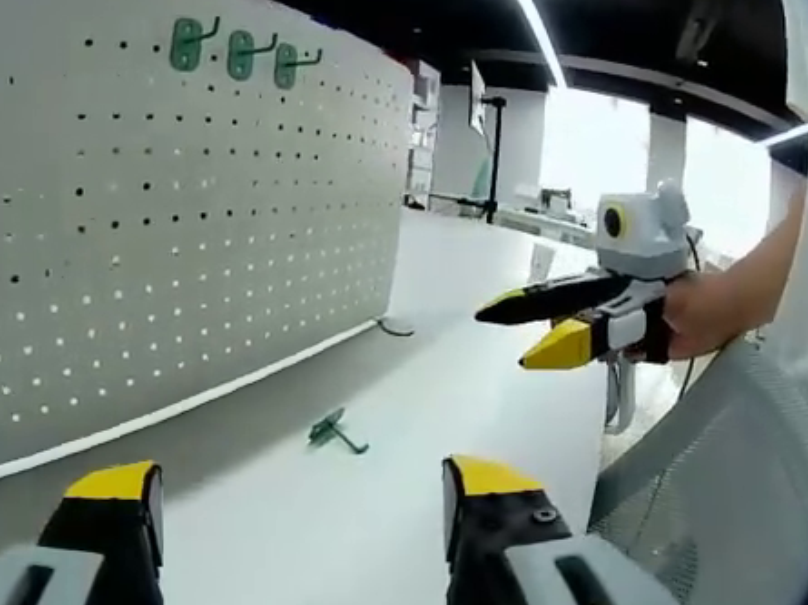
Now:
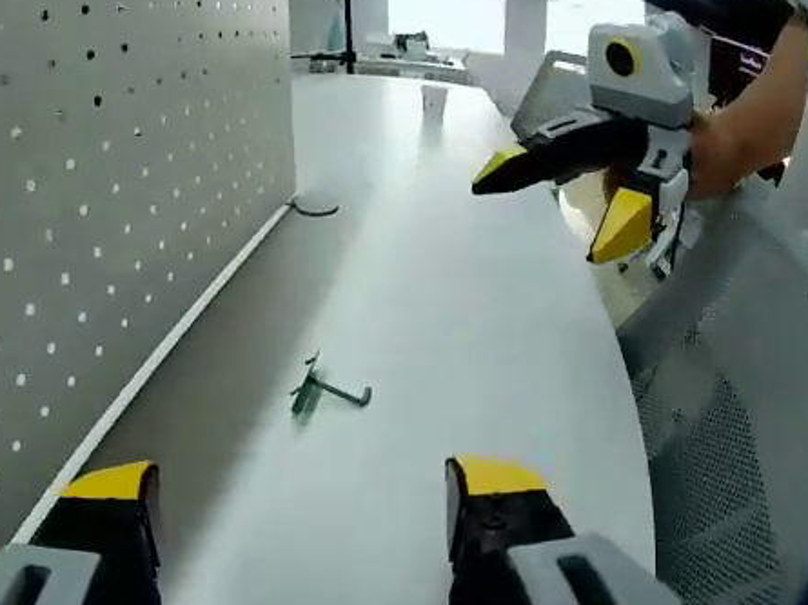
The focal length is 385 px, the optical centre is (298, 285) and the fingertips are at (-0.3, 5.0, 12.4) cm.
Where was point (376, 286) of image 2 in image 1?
[414, 389]
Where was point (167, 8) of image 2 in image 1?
[309, 159]
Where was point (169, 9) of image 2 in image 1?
[310, 160]
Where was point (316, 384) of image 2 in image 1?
[334, 429]
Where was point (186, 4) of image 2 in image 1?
[322, 158]
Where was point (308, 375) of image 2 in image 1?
[328, 419]
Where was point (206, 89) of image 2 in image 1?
[327, 219]
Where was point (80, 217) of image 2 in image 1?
[199, 281]
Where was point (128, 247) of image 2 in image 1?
[224, 311]
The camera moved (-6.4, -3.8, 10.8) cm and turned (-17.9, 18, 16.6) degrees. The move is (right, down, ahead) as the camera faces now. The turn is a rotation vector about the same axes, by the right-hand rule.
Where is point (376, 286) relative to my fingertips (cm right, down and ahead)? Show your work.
Match in image 1: (414, 389)
Lens distortion: too large to triangulate
Depth ~ 32.2 cm
Right of the camera = (x - centre x) * depth / focal length = (376 - 298) * 32.2 / 385 = 6.5 cm
Down from the camera = (y - centre y) * depth / focal length = (286 - 285) * 32.2 / 385 = 0.1 cm
Offset = (right, down, depth) - fingertips = (6.5, 0.1, 32.2) - (-0.3, 5.0, 12.4) = (6.8, -4.9, 19.8) cm
Between the fingers? no
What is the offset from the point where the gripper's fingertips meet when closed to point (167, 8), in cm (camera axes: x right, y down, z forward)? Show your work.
Match in image 1: (309, 159)
Lens distortion: too large to triangulate
Depth ~ 18.3 cm
Right of the camera ~ -8.1 cm
Down from the camera ~ -17.2 cm
Offset = (right, down, depth) - fingertips = (-8.1, -17.2, 18.3) - (-0.3, 5.0, 12.4) = (-7.8, -22.2, 5.9) cm
Between the fingers? no
